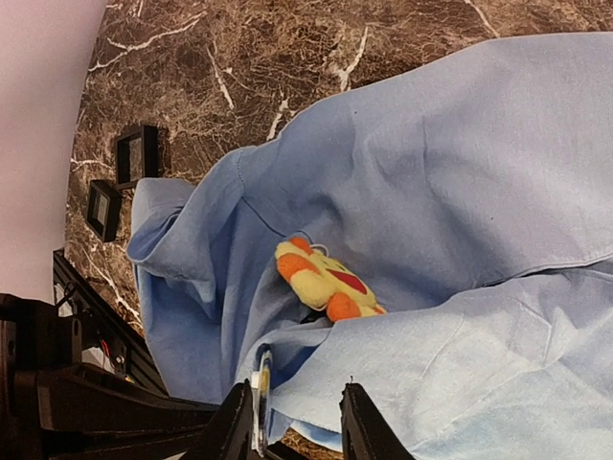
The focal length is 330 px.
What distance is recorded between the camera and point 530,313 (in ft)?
0.472

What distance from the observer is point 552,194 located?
17.3cm

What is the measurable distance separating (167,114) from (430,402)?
0.371 meters

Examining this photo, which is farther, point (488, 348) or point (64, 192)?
point (64, 192)

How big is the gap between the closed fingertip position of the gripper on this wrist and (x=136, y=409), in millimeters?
59

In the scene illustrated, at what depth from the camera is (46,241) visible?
0.532 metres

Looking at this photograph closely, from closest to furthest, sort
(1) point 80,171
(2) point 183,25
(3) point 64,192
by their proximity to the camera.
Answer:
(2) point 183,25 < (1) point 80,171 < (3) point 64,192

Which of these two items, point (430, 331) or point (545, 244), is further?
point (545, 244)

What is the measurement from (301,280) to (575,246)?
18.8 cm

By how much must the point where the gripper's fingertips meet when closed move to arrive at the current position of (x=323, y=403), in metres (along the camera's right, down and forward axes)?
(0.012, 0.032, 0.051)

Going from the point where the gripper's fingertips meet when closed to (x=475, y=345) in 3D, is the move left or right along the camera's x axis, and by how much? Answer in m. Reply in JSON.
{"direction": "right", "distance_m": 0.089}

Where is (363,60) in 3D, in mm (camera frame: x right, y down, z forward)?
(52, -134, 232)

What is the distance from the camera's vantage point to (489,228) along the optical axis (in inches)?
7.51

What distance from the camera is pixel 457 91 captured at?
192mm

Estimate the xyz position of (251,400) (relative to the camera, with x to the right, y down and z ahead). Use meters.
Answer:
(-0.014, 0.052, 0.092)

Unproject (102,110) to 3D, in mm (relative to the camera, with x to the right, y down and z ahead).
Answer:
(-296, -182, 416)

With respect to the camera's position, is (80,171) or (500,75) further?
(80,171)

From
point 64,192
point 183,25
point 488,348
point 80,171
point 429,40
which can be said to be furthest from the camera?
point 64,192

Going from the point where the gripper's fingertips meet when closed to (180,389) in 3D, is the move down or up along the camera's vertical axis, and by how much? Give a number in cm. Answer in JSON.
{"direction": "down", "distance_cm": 3.1}

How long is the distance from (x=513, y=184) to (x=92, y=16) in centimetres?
65.1

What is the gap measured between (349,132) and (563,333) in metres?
0.186

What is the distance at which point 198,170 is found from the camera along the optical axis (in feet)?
1.061

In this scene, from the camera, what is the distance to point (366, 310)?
14.7cm

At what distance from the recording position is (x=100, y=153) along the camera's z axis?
42.4cm

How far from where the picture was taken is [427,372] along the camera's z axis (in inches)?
5.75

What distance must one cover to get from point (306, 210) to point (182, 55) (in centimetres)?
25.1

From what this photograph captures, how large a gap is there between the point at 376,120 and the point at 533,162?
112 mm
